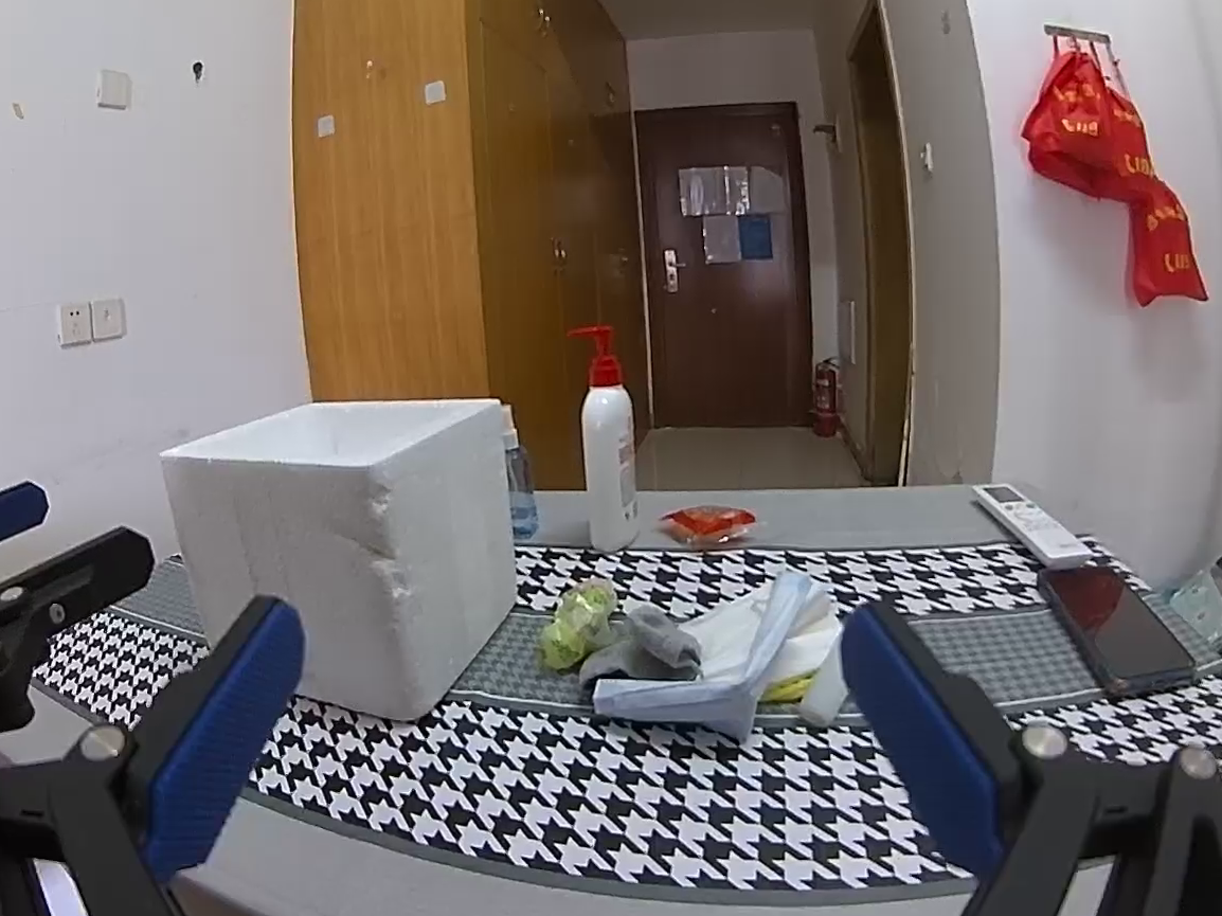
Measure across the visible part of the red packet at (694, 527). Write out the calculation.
Physical span ≈ 8.4 cm
Edge pixels: (663, 527), (752, 527)
Apparent span = 752 − 663 = 89 px
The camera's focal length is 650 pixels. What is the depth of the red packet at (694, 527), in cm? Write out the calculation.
Distance = focal length × physical span / apparent span = 650 × 8.4 / 89 = 61.3 cm
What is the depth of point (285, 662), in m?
0.098
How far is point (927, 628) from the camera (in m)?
0.388
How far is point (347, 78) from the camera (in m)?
1.615
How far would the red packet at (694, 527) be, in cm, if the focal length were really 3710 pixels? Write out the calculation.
Distance = focal length × physical span / apparent span = 3710 × 8.4 / 89 = 350.2 cm
